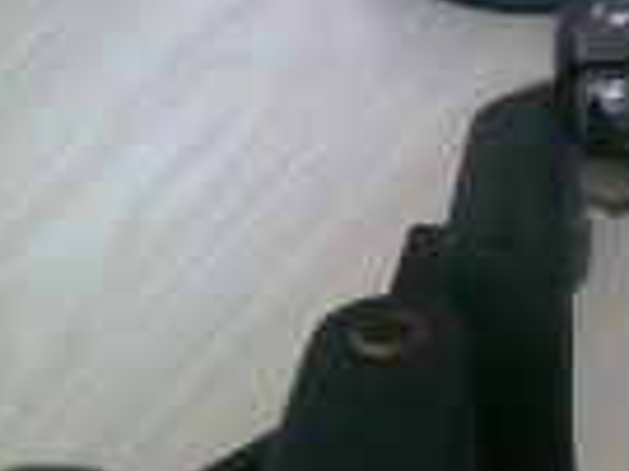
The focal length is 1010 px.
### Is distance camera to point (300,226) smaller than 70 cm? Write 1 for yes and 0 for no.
1

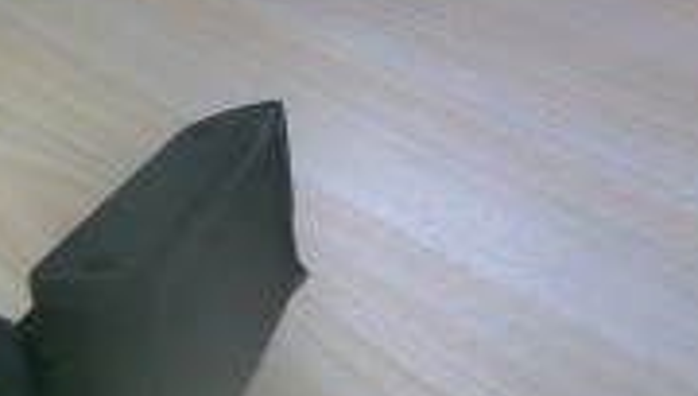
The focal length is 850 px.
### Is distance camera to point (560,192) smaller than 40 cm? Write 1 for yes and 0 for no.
1

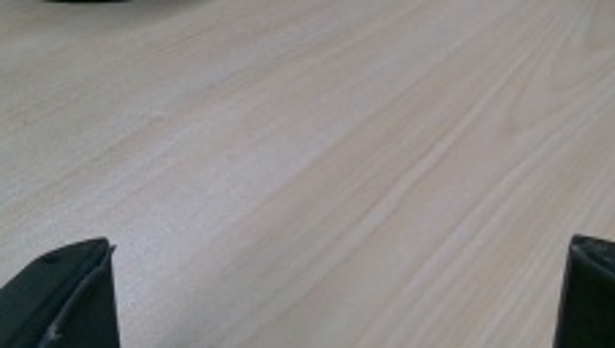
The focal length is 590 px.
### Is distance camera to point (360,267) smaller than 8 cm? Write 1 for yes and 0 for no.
0

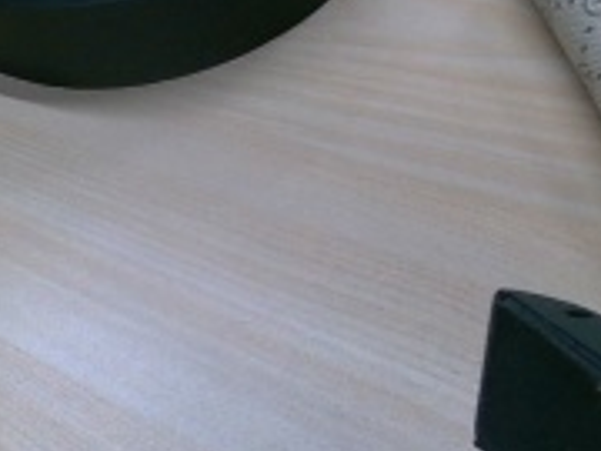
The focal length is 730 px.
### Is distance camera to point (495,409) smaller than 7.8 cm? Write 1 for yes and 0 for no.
0

